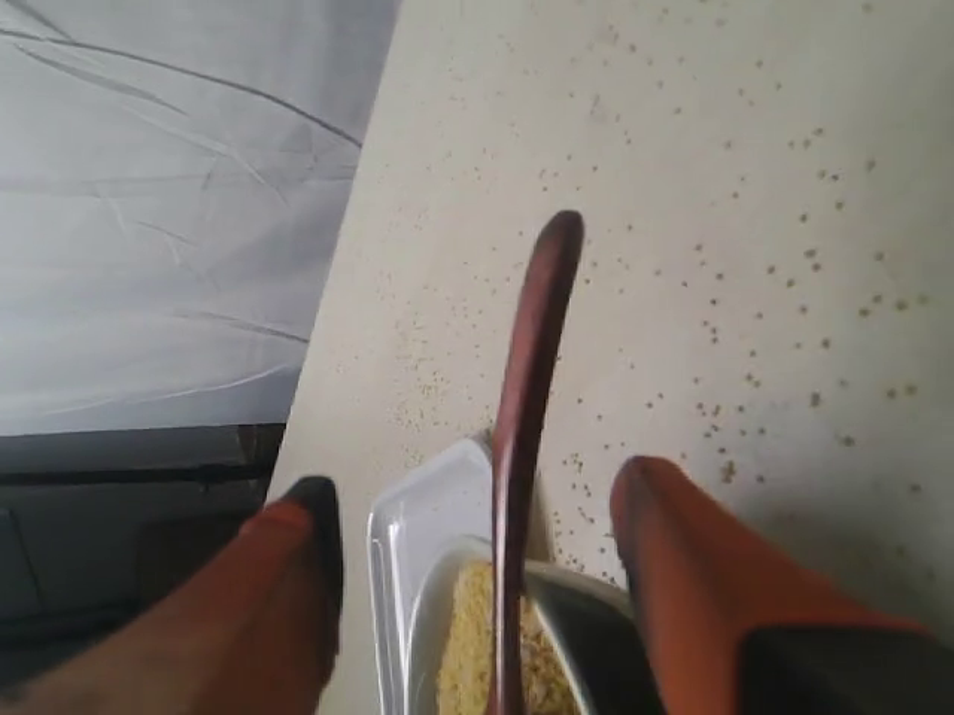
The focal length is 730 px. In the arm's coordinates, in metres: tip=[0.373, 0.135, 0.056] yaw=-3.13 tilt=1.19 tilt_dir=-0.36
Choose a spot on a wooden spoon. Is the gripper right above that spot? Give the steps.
Wooden spoon: pixel (512, 547)
Spot straight below the gripper: (834, 495)
Error right in the image ~ -0.020 m
Error up in the image ~ -0.010 m
Image right, in the arm's axes = (cos(yaw), sin(yaw)) = (cos(-3.13), sin(-3.13)) = (-1.000, -0.012)
Image up, in the arm's axes = (-sin(yaw), cos(yaw)) = (0.012, -1.000)
Move = error right * image right + error up * image up = -0.020 * (-1.000, -0.012) + (-0.010) * (0.012, -1.000) = (0.020, 0.010) m
Goal = tip + move = (0.373, 0.135) + (0.020, 0.010) = (0.393, 0.145) m
Length of the move = sqrt(0.020**2 + 0.010**2) = 0.022 m
Lined up (within 0.02 m)? 0.022 >= 0.02, so no
